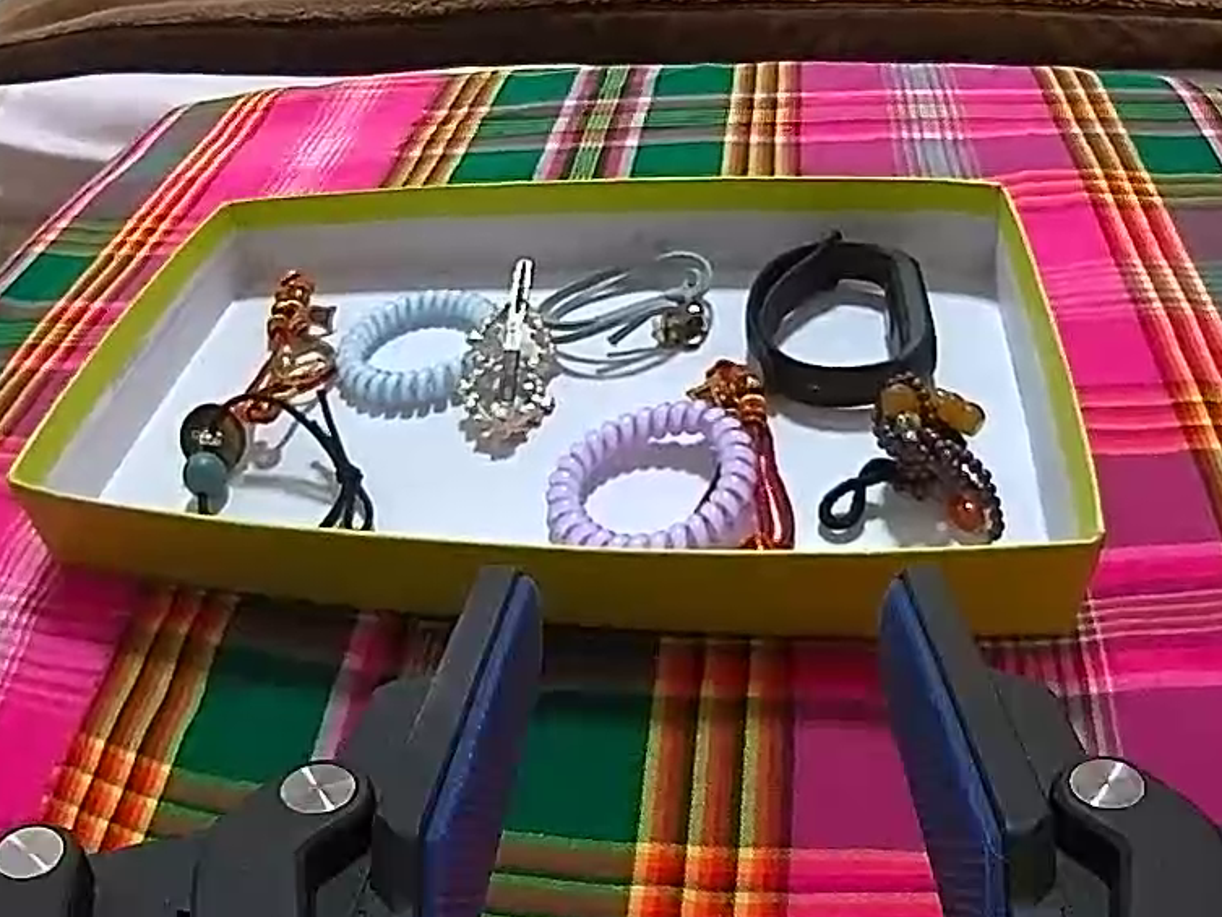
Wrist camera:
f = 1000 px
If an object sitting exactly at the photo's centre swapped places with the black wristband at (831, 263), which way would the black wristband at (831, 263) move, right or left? left
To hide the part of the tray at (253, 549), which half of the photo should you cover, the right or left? left
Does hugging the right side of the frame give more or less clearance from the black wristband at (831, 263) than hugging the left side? less
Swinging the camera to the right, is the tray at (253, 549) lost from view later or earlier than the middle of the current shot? earlier
